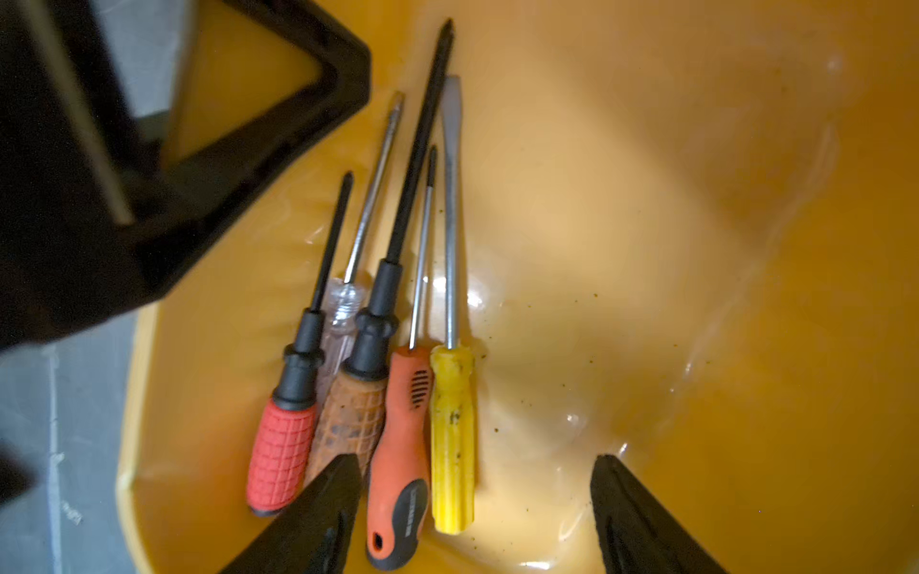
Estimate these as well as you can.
<question>The yellow-handled screwdriver seen at (451, 357): how far above or below the gripper axis, as the wrist camera sees it, in inches?</question>
<answer>0.5 up</answer>
<question>Is the yellow-handled screwdriver seen at (451, 357) beyond where the jaws end up after a 2 inches advance along their pointing direction? Answer yes or no.</question>
<answer>No</answer>
<question>How far should the hand move laterally to line up with the yellow-handled screwdriver seen at (451, 357), in inches?</question>
<answer>0.2 left</answer>
